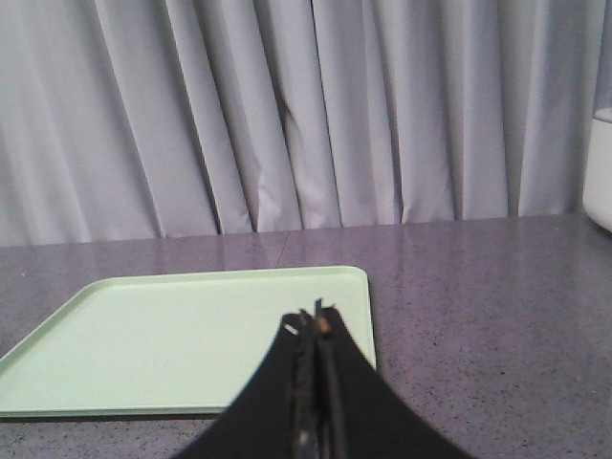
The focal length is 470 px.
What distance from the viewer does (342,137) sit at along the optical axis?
2.493 ft

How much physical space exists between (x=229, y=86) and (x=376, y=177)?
0.931 feet

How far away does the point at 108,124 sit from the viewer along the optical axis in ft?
2.612

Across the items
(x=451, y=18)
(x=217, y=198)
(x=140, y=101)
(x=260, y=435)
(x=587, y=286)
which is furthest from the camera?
(x=217, y=198)

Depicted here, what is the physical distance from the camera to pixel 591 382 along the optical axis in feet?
1.276

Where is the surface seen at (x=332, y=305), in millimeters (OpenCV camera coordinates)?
(34, 100, 543)

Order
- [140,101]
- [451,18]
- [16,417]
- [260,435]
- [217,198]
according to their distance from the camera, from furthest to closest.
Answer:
[217,198], [140,101], [451,18], [16,417], [260,435]

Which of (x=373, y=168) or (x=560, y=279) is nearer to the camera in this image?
(x=560, y=279)

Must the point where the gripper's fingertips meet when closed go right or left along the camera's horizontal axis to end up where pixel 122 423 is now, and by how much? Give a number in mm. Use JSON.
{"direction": "left", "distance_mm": 153}

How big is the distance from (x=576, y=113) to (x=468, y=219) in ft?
0.742

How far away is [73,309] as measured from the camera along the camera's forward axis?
1.960 feet

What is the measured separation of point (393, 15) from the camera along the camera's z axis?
68.8 centimetres

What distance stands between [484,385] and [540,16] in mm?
539

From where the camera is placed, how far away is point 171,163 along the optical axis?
2.637 ft

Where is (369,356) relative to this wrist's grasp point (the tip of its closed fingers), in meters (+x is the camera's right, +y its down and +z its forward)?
(0.060, 0.098, 0.328)

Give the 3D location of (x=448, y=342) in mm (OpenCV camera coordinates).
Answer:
(141, 121, 460)

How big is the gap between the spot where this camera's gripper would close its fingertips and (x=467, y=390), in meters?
0.326

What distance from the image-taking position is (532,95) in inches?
28.09

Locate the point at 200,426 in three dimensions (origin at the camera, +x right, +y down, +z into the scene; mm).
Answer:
(-83, 168, 384)

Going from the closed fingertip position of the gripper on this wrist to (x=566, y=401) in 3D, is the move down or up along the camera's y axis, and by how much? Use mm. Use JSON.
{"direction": "down", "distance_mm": 111}

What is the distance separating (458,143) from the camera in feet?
2.500

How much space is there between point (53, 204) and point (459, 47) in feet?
2.420

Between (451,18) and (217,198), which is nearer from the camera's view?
(451,18)

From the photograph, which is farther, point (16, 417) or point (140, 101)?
point (140, 101)

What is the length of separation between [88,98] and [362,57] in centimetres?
45.2

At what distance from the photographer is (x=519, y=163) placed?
76.7 centimetres

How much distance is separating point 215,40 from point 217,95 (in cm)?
8.3
